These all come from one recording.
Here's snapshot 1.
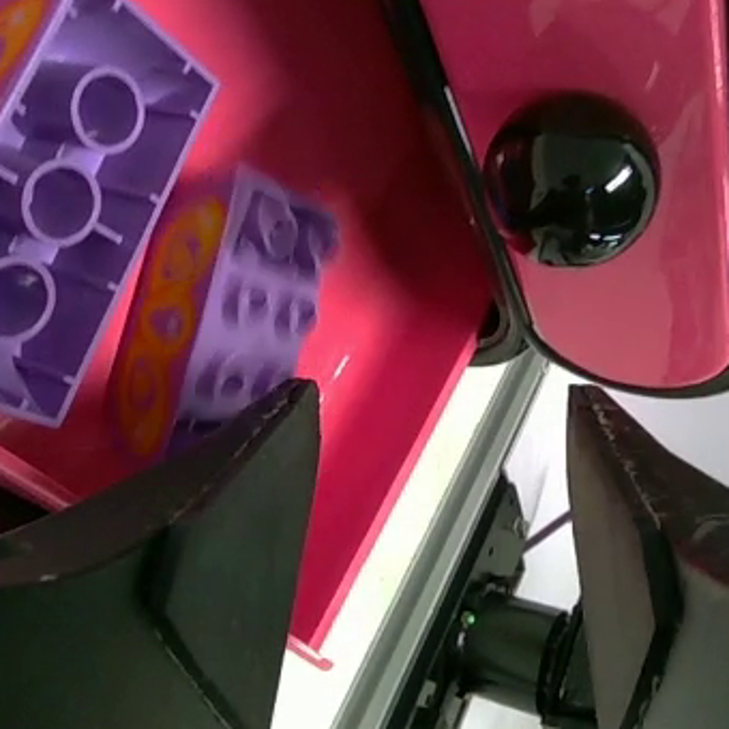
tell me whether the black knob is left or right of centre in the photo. right
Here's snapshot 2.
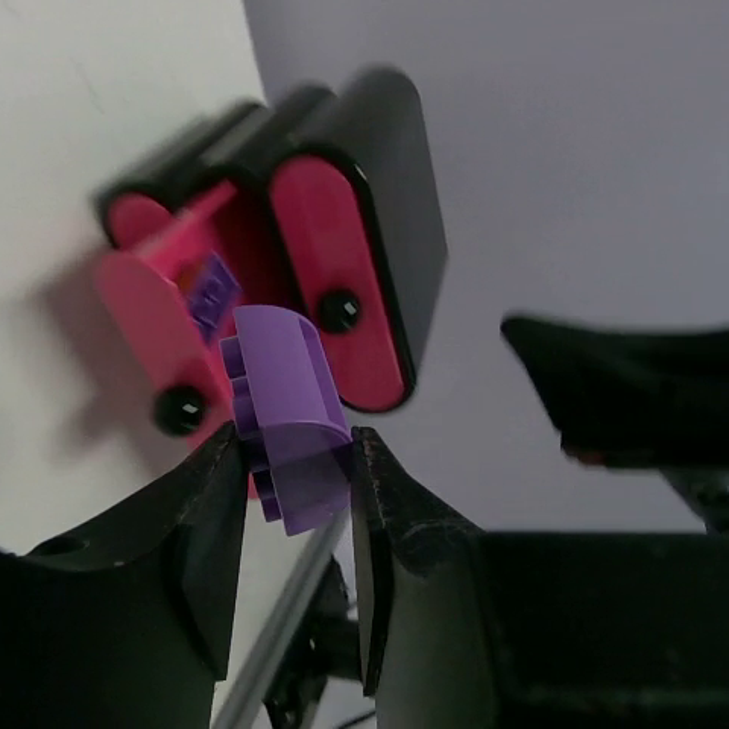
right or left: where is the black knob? left
